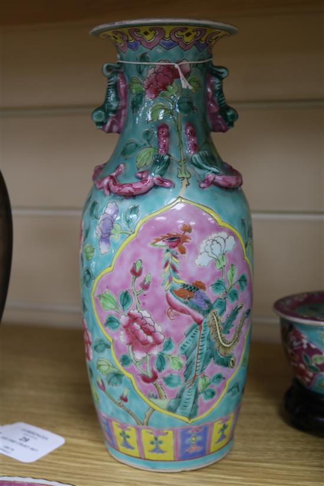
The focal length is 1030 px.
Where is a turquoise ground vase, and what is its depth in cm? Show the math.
Location: (165, 252)
Opposite edges: (165, 19), (168, 468)
Size in the image = sqrt((168 - 165)^2 + (468 - 19)^2) = 449 px
Actual size ≈ 42.4 cm
Depth = focal length * actual size / size in the image = 1030 * 42.4 / 449 = 97.3 cm
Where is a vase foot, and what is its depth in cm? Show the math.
Location: (171, 463)
Opposite edges: (114, 458), (230, 449)
Size in the image = sqrt((230 - 114)^2 + (458 - 449)^2) = 116 px
Actual size ≈ 11.4 cm
Depth = focal length * actual size / size in the image = 1030 * 11.4 / 116 = 101.2 cm
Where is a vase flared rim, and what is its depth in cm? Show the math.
Location: (164, 22)
Opposite edges: (90, 30), (236, 27)
Size in the image = sqrt((236 - 90)^2 + (30 - 27)^2) = 146 px
Actual size ≈ 13.3 cm
Depth = focal length * actual size / size in the image = 1030 * 13.3 / 146 = 93.8 cm
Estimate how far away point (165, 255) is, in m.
0.948
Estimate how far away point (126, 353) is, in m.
0.981
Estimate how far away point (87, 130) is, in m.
1.340
